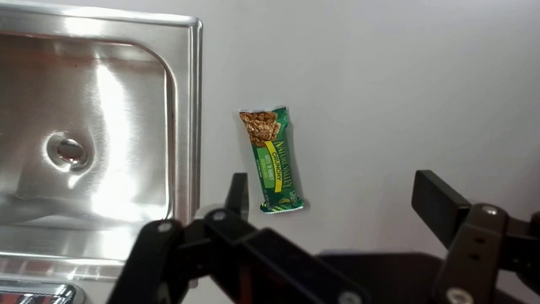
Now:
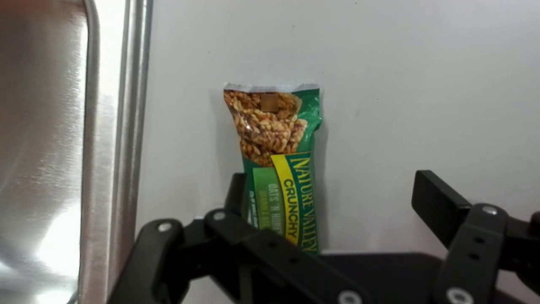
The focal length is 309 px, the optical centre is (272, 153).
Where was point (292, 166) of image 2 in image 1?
[275, 146]
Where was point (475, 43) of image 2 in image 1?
[363, 77]
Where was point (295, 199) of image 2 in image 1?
[278, 161]
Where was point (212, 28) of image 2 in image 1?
[230, 81]
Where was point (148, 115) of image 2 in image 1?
[201, 126]
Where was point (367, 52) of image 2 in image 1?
[308, 86]
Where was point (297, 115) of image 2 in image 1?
[276, 121]
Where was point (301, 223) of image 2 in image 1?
[282, 173]
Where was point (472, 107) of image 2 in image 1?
[367, 108]
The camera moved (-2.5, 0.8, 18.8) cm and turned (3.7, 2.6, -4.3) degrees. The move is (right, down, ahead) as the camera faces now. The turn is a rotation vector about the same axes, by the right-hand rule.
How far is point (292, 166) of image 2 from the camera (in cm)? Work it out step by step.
In image 1: (275, 146)
Lens distortion: small
Corrected for the turn = (275, 146) rotated by (-3.7, -2.6, 4.3) degrees = (261, 166)
Shift in x = 261 - 292 = -31 px
Pixels from centre = 261 - 272 = -11 px
Depth = (focal length × move right - pixels from centre × move ahead) / shift = (309 × (-2.5) - (-11) × 18.8) / (-31) = (-772.5 - (-206.8)) / (-31) = -565.7 / (-31) = 18.2 cm
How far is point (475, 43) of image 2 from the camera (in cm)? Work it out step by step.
In image 1: (363, 77)
Lens distortion: small
Corrected for the turn = (363, 77) rotated by (-3.7, -2.6, 4.3) degrees = (351, 105)
Shift in x = 351 - 475 = -124 px
Pixels from centre = 351 - 272 = 79 px
Depth = (focal length × move right - pixels from centre × move ahead) / shift = (309 × (-2.5) - 79 × 18.8) / (-124) = (-772.5 - 1485.2) / (-124) = -2257.7 / (-124) = 18.2 cm
